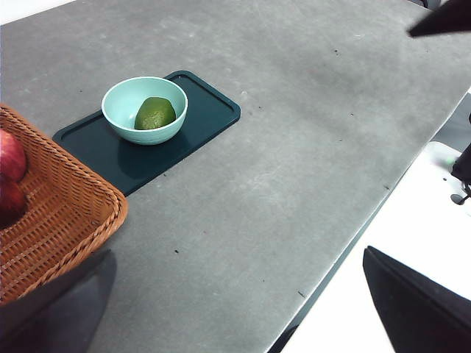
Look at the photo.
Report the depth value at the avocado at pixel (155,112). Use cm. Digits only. 51
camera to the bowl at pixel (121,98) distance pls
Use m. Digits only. 0.52
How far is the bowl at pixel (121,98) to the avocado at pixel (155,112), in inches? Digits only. 2
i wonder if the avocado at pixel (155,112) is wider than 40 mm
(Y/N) Y
